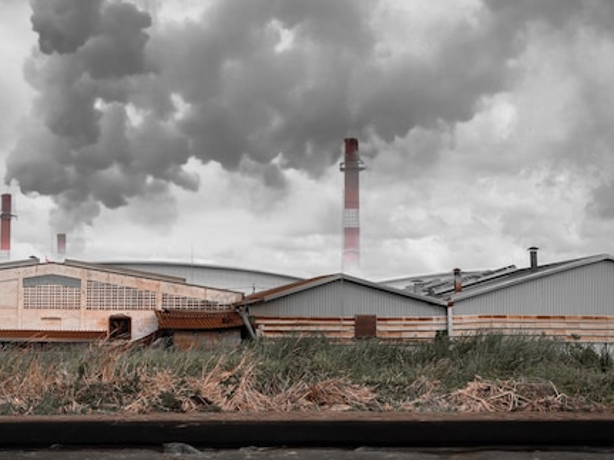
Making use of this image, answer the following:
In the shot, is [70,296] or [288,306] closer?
[288,306]

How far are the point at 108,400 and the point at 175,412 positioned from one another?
2.49 feet

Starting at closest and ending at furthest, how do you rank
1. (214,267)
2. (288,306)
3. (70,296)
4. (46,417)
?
(46,417)
(288,306)
(70,296)
(214,267)

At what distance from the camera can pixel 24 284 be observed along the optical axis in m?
39.0

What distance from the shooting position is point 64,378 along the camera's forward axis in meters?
8.27

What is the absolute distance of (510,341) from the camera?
10.8 meters

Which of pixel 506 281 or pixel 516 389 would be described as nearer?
pixel 516 389

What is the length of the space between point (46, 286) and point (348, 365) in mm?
32619

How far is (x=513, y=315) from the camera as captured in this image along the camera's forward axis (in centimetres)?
3475

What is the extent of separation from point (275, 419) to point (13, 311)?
114 ft

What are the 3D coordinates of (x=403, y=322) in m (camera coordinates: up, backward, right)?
(-4.10, -34.66, 4.28)

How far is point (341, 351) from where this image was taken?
33.1 ft

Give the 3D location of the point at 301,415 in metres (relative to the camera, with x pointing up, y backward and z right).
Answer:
(-1.73, -7.28, -0.06)

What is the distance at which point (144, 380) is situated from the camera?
8.14m

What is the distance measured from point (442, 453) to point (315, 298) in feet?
87.9

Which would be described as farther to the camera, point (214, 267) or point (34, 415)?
point (214, 267)

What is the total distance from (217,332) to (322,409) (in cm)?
2642

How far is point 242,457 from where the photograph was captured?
6662mm

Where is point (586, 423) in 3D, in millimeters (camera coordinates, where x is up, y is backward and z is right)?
(-1797, -7330, 2586)

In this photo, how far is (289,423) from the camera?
23.1 ft

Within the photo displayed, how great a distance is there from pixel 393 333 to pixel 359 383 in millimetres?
26281

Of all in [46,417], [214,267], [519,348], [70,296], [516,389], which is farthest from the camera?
[214,267]

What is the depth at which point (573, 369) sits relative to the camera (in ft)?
30.5
